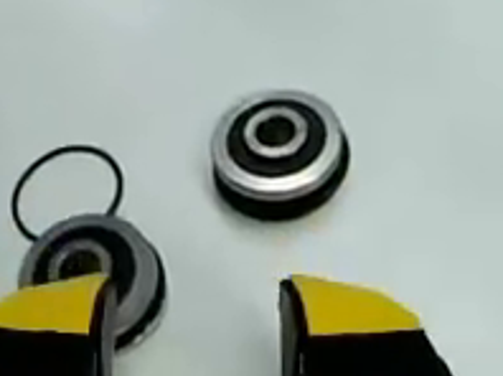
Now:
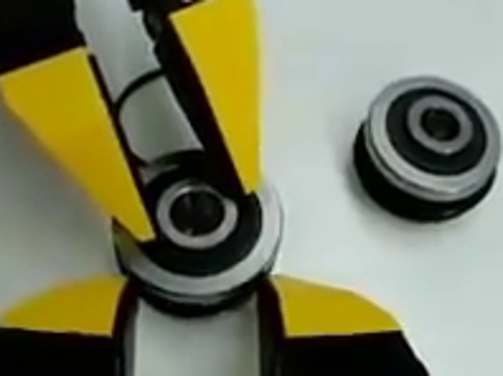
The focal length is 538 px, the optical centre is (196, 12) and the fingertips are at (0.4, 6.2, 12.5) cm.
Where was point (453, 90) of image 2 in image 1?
[284, 95]
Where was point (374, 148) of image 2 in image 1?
[222, 171]
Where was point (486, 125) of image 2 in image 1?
[323, 116]
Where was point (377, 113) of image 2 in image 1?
[218, 140]
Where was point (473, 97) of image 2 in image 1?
[305, 95]
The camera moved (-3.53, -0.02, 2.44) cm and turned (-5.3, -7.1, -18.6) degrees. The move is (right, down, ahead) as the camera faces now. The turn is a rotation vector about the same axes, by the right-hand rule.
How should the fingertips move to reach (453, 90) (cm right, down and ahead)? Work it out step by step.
Same point in image 1: (284, 95)
Lens distortion: too large to triangulate
Estimated depth ≈ 15.0 cm
Right of the camera ≈ 7.8 cm
Down from the camera ≈ 2.4 cm
From the fingertips = (right, down, depth) − fingertips = (7.8, 2.4, 15.0) − (0.4, 6.2, 12.5) = (7.4, -3.8, 2.5) cm
Between the fingers? no
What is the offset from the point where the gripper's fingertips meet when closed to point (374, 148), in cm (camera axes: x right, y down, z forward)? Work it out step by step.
Same point in image 1: (222, 171)
Lens distortion: too large to triangulate
Estimated depth ≈ 13.9 cm
Right of the camera ≈ 4.9 cm
Down from the camera ≈ 3.8 cm
From the fingertips = (right, down, depth) − fingertips = (4.9, 3.8, 13.9) − (0.4, 6.2, 12.5) = (4.5, -2.4, 1.4) cm
Between the fingers? no
